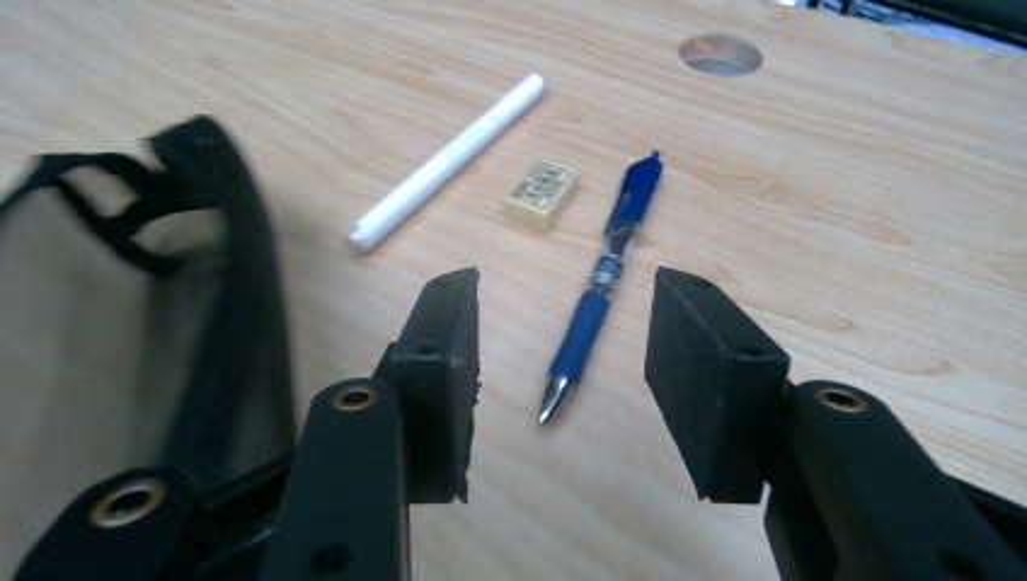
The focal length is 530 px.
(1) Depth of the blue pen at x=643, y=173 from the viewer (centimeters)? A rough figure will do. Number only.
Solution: 24
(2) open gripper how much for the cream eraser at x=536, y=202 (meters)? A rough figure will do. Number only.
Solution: 0.02
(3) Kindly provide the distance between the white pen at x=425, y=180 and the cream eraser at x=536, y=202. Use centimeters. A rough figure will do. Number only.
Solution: 5
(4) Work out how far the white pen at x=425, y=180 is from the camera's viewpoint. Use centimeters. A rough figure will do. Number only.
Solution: 24
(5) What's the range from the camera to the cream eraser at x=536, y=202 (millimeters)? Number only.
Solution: 230
